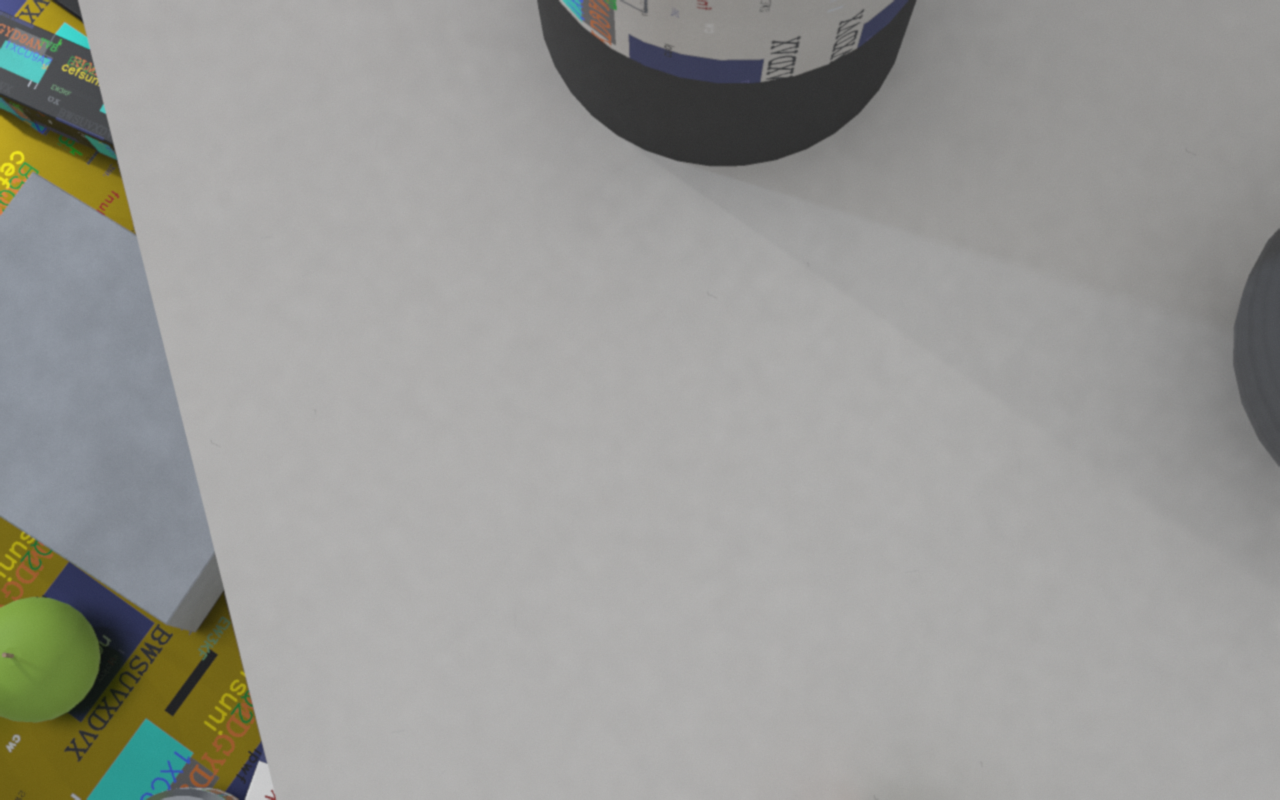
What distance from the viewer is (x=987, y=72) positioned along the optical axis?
31.6cm

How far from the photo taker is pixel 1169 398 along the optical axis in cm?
30.1

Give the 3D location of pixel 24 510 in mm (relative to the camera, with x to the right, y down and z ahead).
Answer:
(-344, 62, 873)

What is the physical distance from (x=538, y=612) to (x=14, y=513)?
26.29 inches

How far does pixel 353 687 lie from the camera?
0.29 m

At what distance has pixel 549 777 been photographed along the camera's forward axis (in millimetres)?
286

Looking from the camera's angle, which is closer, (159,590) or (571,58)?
(571,58)

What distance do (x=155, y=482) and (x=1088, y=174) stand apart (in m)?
0.68

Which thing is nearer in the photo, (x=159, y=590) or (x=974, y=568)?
(x=974, y=568)

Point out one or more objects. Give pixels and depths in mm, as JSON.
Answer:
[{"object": "box", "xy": [95, 410], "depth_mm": 886}]

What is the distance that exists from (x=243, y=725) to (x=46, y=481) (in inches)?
7.00

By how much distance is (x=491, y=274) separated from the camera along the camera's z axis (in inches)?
12.11

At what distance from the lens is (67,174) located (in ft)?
3.21

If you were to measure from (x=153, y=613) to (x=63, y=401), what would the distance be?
0.13 metres

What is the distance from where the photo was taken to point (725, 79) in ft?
0.89

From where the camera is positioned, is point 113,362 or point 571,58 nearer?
point 571,58

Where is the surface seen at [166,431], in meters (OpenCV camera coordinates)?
(-0.267, 0.018, 0.883)

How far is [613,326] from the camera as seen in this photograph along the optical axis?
30.5 cm
